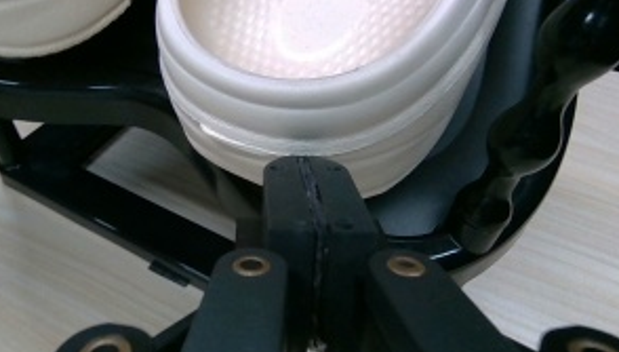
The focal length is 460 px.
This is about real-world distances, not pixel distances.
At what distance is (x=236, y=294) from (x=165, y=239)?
19.6 centimetres

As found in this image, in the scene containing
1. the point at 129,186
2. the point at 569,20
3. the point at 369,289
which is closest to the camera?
the point at 369,289

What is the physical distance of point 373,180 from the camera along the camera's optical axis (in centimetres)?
14.2

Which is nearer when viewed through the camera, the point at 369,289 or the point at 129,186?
the point at 369,289

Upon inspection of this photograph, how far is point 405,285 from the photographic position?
6.8cm

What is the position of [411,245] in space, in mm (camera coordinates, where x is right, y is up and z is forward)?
(31, -21, 145)

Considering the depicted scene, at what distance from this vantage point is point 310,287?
0.260 ft

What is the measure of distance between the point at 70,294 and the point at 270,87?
19.4cm

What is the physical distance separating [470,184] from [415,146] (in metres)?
0.022

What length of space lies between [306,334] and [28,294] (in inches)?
8.28

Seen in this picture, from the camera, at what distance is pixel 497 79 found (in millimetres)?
171

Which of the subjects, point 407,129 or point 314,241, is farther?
point 407,129

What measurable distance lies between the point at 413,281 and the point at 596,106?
39.6 cm

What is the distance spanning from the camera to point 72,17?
15.4cm

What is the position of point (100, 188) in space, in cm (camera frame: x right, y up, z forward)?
(-12.7, -0.8, 26.6)

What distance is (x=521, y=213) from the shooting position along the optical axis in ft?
0.494

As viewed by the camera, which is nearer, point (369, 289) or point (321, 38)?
point (369, 289)

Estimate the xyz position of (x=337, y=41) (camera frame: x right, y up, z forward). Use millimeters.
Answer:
(9, 44, 151)

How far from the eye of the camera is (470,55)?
0.112m

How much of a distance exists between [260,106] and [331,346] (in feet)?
0.172

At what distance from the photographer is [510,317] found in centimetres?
25.3

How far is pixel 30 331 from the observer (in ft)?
0.702

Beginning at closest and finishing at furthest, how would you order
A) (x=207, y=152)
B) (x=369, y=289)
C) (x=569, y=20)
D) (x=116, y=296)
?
(x=369, y=289) → (x=569, y=20) → (x=207, y=152) → (x=116, y=296)
